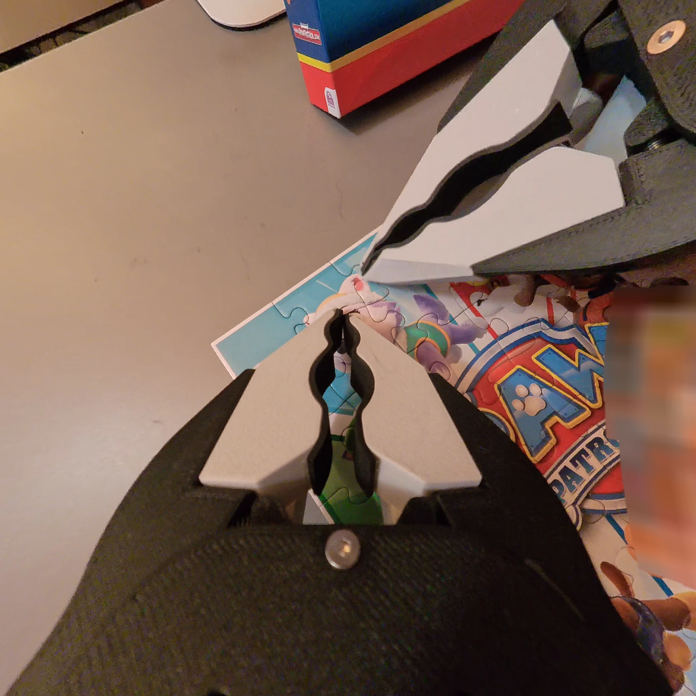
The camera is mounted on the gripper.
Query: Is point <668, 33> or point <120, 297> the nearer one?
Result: point <668, 33>
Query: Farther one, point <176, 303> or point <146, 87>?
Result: point <146, 87>
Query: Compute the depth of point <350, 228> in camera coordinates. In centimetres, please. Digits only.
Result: 16.8
